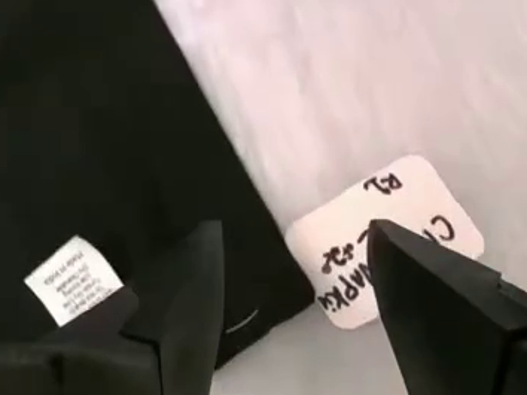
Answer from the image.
Find the gripper displacement, left-right and up-down in the camera view, that aligns it with the white tag seen at (75, 279). Answer in a sentence.
68 mm left and 35 mm down should do it.

What's the along-axis gap between the gripper tips and the white tag seen at (75, 279)? Answer in a sentence.
It's 40 mm.

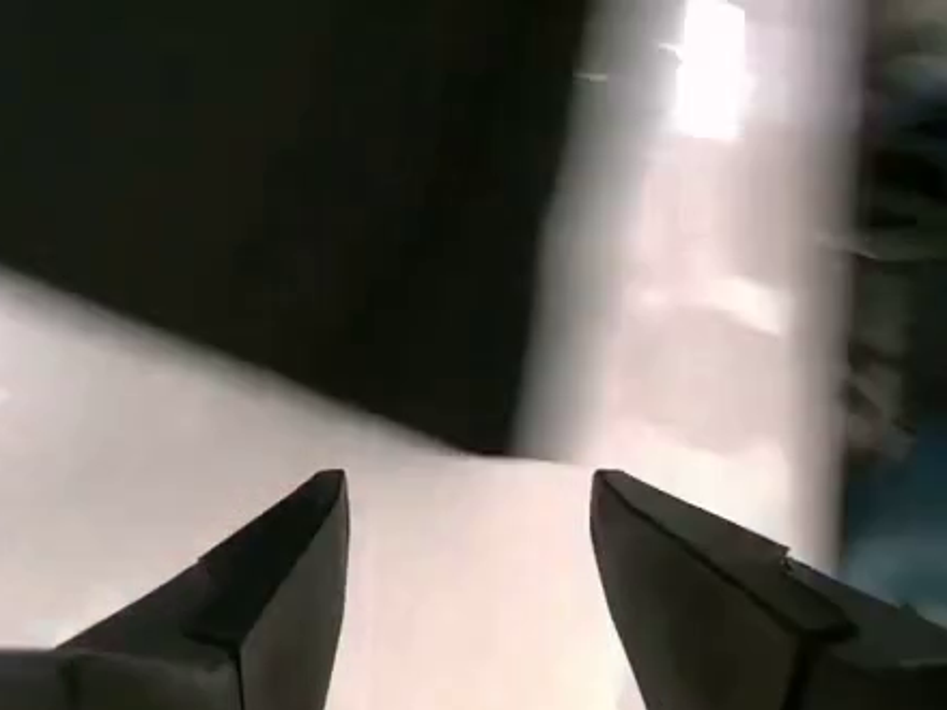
Find the gripper displacement, left-right and up-down in the camera view, that aligns it with the towel seen at (250, 194). Answer in a sentence.
43 mm left and 45 mm up should do it.

What's the along-axis gap between the gripper tips and the towel seen at (250, 194)? Answer in a sentence.
It's 56 mm.

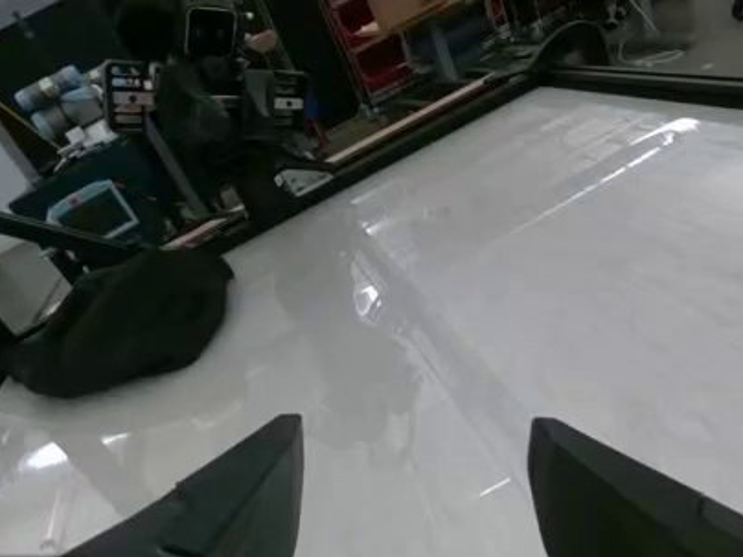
What's the along-axis gap between the gripper tips and the towel seen at (124, 324)? Answer in a sentence.
It's 364 mm.

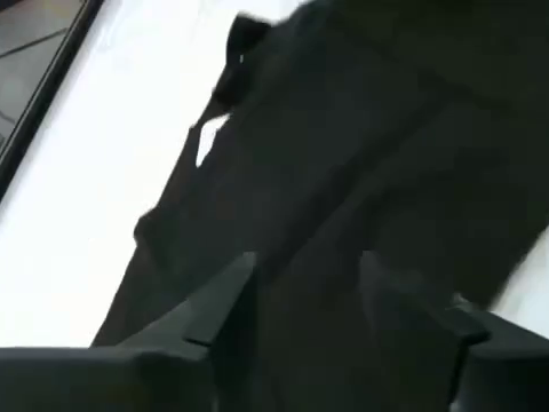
What's the along-axis gap between the gripper tips and the towel seen at (397, 172)? Answer in a sentence.
It's 106 mm.

